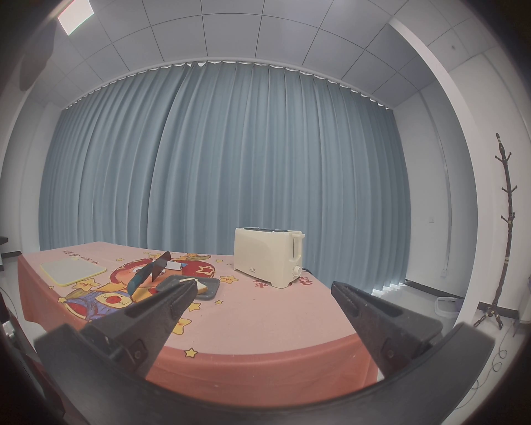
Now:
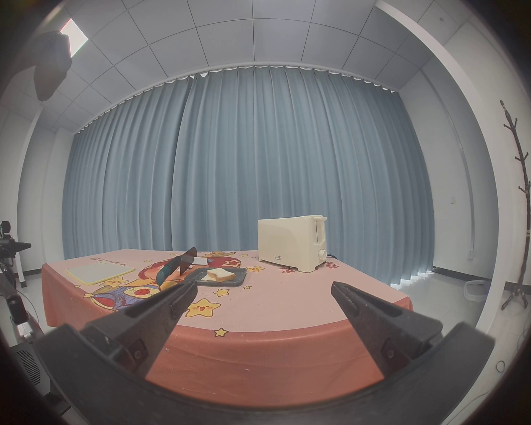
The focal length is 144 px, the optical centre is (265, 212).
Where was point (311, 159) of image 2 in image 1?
[297, 165]
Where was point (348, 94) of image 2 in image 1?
[343, 105]
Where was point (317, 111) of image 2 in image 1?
[309, 118]
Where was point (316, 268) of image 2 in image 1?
[289, 284]
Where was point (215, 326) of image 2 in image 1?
[185, 346]
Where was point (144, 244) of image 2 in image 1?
[118, 237]
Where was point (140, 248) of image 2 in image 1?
[114, 241]
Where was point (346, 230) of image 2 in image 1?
[323, 239]
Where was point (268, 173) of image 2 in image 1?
[252, 175]
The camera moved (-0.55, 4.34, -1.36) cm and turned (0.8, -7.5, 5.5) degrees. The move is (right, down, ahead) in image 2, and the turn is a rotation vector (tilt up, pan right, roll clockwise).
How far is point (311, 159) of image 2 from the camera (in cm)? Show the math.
Match in image 1: (297, 165)
Lens distortion: small
Corrected for the turn = (297, 165) rotated by (-0.8, 7.5, -5.5) degrees = (312, 162)
Disparity in y = 162 − 159 = 3 px, too small to triangulate
Estimated depth ≈ 127.3 cm
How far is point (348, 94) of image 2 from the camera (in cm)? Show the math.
Match in image 1: (343, 105)
Lens distortion: too large to triangulate
Estimated depth ≈ 136.1 cm
